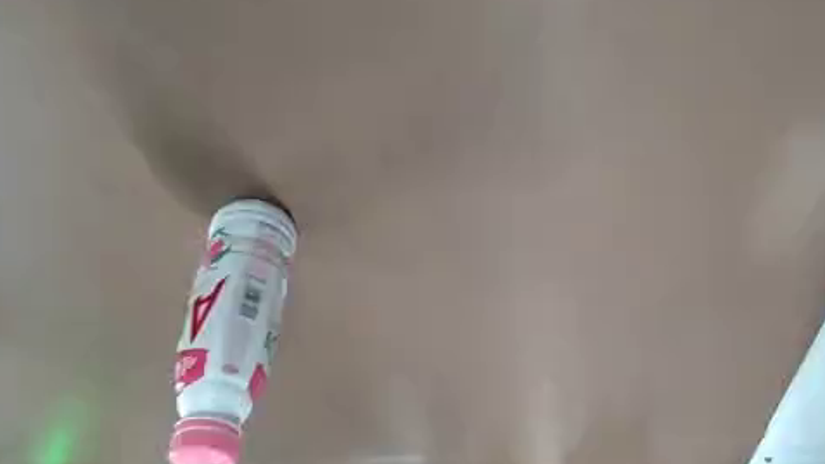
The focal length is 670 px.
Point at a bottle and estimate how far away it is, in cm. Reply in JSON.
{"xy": [236, 307], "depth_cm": 45.3}
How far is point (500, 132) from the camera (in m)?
0.475
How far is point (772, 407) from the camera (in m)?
0.802
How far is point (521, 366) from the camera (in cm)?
71.5
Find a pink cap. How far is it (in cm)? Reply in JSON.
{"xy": [204, 442], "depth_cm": 40.3}
